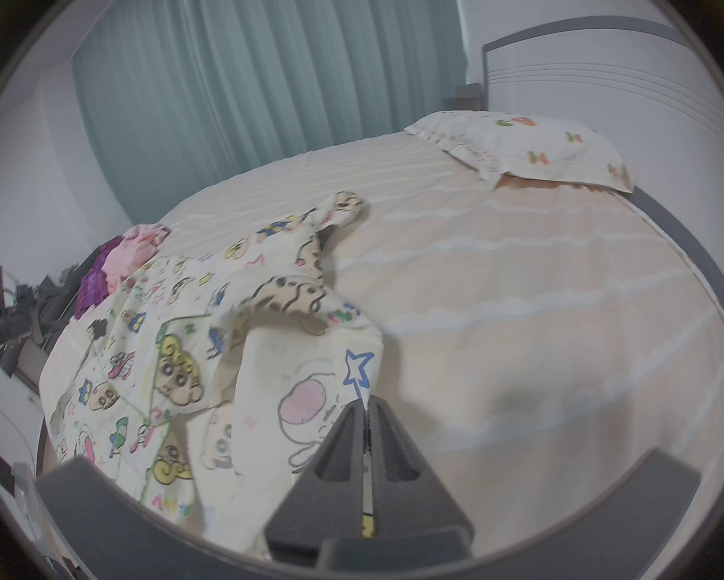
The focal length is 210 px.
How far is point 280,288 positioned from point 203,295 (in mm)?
155

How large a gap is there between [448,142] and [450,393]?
0.56 meters

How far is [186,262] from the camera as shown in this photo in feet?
0.87

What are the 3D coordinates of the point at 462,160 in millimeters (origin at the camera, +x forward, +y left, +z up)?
(350, -202, 260)

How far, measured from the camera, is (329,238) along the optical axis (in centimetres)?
23.1

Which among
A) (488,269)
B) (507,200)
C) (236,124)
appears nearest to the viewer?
(488,269)

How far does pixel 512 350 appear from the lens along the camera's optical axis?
0.10 m

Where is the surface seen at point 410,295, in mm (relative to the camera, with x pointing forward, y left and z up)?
(154, -36, -4)

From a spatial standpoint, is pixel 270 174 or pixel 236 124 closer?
pixel 270 174

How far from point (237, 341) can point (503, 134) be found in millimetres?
445

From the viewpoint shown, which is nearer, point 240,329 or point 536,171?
point 240,329

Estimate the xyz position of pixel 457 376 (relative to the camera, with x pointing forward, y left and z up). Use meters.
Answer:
(0.101, -0.052, -0.047)

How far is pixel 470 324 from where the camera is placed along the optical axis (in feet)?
0.41

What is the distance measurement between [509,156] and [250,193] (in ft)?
2.07

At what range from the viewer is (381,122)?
1.10 metres

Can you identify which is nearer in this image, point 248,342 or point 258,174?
point 248,342

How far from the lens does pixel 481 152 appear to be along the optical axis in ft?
0.91

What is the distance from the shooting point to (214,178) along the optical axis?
1305 millimetres

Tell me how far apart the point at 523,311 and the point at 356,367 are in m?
0.12

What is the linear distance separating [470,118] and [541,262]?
1.536 feet

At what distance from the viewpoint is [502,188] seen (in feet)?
0.85

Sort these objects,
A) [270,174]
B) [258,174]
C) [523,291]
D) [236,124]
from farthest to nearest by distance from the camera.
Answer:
[236,124]
[258,174]
[270,174]
[523,291]

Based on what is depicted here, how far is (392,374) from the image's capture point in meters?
0.11
